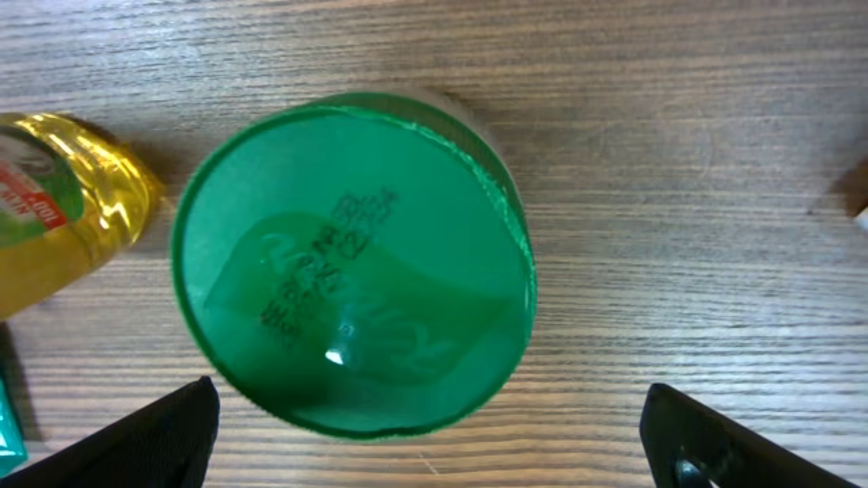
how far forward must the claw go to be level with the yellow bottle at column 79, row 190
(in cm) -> 6.0
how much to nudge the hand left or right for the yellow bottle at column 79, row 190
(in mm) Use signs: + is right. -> -112
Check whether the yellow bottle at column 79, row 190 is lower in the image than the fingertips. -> no
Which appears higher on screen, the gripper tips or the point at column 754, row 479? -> the gripper tips
